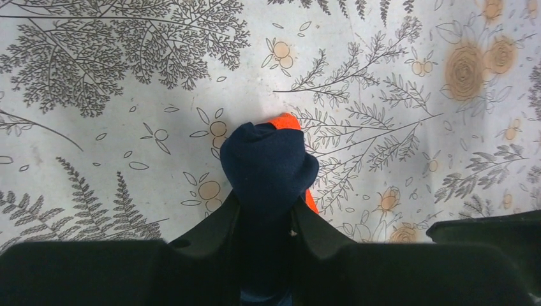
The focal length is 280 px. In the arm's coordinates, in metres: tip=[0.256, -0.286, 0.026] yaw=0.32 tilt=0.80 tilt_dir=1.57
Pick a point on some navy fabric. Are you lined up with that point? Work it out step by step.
Navy fabric: pixel (271, 168)
Spot straight below the gripper: (256, 181)
Error right in the image ≈ -0.010 m (as if seen from straight overhead; perspective puts the point's pixel right of the landing spot)
Error up in the image ≈ 0.018 m
Image right, in the arm's axes = (cos(yaw), sin(yaw)) = (cos(0.32), sin(0.32)) = (0.949, 0.315)
Image up, in the arm's axes = (-sin(yaw), cos(yaw)) = (-0.315, 0.949)
Move = error right × image right + error up × image up = -0.010 × (0.949, 0.315) + 0.018 × (-0.315, 0.949) = (-0.015, 0.014) m
New position = tip + move = (0.256, -0.286) + (-0.015, 0.014) = (0.241, -0.272) m
Distance to move = √((-0.015)² + 0.014²) = 0.021 m
Lined up (within 0.02 m)? 0.021 ≥ 0.02, so no
